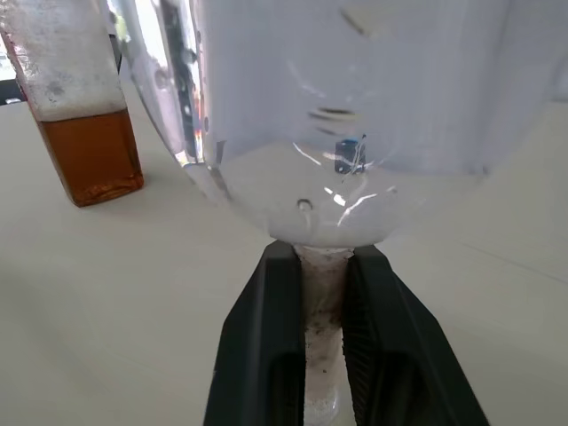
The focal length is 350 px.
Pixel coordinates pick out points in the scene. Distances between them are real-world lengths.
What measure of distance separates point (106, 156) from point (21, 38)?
0.278 ft

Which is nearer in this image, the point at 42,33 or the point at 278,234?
the point at 278,234

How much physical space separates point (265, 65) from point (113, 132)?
0.226 meters

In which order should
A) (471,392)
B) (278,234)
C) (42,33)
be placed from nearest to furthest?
(471,392), (278,234), (42,33)

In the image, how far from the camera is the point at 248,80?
0.068m

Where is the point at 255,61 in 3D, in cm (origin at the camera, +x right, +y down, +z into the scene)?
(-0.5, -2.9, 6.6)

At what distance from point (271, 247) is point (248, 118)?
0.029m

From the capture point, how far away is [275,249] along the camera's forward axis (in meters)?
0.079

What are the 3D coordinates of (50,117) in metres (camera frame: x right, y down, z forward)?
(-0.155, -0.065, 0.234)

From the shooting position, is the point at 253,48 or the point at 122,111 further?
the point at 122,111

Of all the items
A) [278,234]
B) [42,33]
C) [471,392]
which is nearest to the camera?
[471,392]

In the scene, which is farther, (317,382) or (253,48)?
(317,382)

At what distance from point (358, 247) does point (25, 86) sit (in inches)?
9.80

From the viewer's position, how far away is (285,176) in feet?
0.246

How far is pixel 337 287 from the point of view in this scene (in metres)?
0.078

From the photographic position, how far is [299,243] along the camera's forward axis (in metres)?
0.077

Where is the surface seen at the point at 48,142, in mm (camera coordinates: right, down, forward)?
(-161, -49, 241)

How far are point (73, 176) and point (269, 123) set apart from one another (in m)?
0.234

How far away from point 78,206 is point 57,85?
0.290 feet

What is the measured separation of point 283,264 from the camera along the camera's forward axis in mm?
74

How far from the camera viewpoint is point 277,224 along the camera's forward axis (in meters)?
0.077

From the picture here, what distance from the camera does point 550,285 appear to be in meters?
0.179

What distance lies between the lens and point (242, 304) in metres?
0.068
